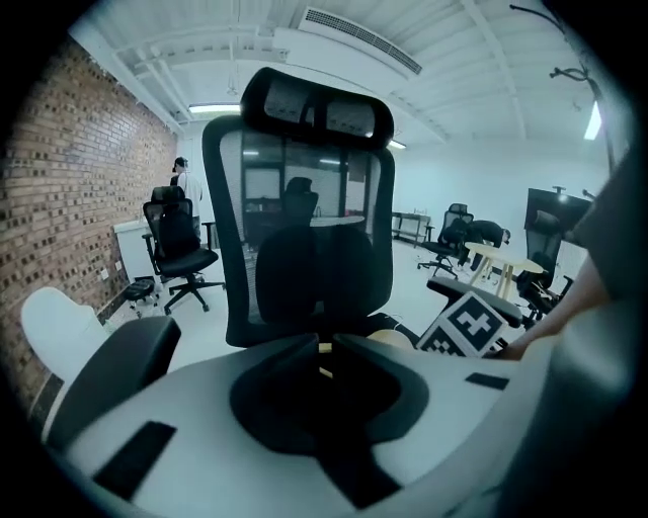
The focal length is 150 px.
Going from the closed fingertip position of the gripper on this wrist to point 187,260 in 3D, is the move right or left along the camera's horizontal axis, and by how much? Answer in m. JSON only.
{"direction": "left", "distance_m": 1.771}

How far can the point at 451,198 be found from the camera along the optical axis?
465.1 cm

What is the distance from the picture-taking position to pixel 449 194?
468.9 centimetres

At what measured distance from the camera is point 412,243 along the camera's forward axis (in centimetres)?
620.1

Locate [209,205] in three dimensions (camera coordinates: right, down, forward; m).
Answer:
(-4.033, -1.754, 4.504)

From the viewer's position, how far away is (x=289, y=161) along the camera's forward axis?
42.5cm

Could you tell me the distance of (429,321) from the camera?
1878mm

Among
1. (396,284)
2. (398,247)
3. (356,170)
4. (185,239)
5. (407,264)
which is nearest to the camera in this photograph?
(356,170)

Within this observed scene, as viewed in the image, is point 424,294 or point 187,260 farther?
point 424,294

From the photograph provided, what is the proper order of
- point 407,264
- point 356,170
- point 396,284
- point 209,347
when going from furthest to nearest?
1. point 407,264
2. point 396,284
3. point 209,347
4. point 356,170

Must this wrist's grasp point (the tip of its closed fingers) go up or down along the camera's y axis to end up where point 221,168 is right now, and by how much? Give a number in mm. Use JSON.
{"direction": "up", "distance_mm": 300}

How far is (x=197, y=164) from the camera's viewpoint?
3854 mm

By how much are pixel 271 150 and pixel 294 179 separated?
0.378ft

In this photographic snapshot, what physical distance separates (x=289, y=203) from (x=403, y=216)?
708.0 cm

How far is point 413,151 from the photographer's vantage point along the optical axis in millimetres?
5584

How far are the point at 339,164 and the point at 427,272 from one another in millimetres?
4023

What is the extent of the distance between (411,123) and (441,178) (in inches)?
95.58

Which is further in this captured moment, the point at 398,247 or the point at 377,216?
the point at 398,247

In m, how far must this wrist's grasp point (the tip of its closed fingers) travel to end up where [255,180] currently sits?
0.450

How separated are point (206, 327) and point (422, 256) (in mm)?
5833

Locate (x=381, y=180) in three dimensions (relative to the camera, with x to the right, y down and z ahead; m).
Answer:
(0.232, -0.305, 0.563)

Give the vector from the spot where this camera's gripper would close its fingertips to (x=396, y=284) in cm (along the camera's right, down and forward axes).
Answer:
(144.2, 53.2, 275.6)

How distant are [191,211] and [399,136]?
24.101ft

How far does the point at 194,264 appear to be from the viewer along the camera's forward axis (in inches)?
59.49

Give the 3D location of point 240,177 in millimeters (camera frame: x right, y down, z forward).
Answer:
(-240, -225, 380)

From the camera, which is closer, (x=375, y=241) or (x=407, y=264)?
(x=375, y=241)

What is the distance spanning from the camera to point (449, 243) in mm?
3309
